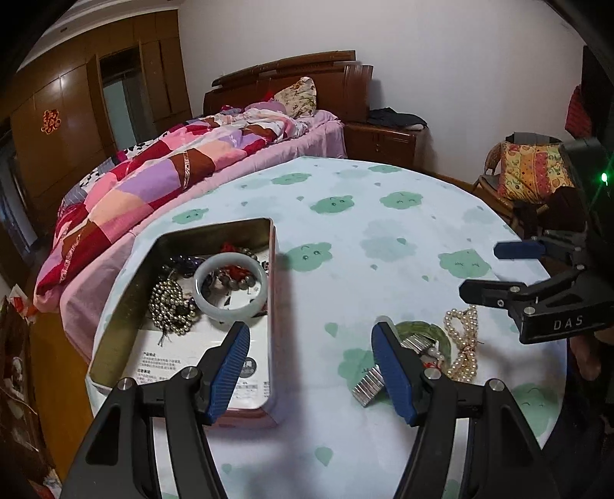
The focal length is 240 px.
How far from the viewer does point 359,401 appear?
5.56 inches

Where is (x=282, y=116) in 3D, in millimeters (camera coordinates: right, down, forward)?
(-166, -896, 1220)

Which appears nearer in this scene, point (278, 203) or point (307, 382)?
point (307, 382)

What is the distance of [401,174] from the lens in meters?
0.383

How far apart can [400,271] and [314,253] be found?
0.095 m

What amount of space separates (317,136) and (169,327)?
1.396 meters

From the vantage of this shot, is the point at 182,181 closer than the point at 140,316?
No

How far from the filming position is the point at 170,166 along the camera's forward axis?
76.9 centimetres

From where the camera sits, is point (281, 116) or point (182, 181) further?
point (281, 116)

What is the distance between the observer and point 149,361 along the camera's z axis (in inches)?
6.34

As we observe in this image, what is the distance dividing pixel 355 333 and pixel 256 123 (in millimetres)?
1418

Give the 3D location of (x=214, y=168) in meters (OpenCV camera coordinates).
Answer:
(-0.409, -0.416, 0.901)

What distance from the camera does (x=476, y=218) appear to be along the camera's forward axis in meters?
0.274

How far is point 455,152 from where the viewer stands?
1.388m

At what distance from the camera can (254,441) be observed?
121 mm

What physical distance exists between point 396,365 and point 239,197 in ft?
1.186

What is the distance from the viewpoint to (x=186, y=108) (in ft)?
8.202

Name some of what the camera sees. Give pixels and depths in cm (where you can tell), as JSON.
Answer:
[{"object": "patterned cushion", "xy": [533, 173]}, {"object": "printed sheet", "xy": [169, 365], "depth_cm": 16.1}, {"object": "round table", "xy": [365, 238], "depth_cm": 27.3}, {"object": "open metal tin", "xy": [127, 292], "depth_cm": 17.2}, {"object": "pearl strand", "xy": [462, 346]}, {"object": "wooden nightstand", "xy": [384, 142], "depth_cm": 134.7}]
